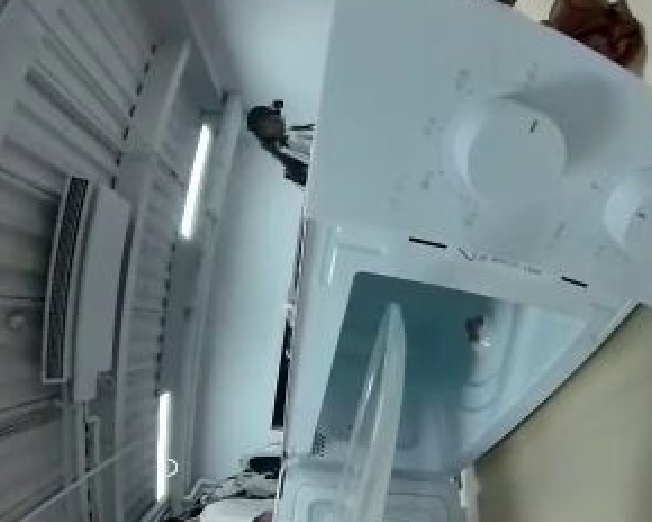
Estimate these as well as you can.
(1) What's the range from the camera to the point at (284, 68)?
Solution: Roughly 374.5 centimeters
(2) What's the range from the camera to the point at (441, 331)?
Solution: Roughly 47.4 centimeters
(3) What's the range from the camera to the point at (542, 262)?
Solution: Roughly 14.9 centimeters
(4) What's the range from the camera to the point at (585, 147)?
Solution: Roughly 11.8 centimeters
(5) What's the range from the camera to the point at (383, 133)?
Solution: Roughly 12.8 centimeters
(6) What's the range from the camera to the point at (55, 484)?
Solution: Roughly 199.2 centimeters
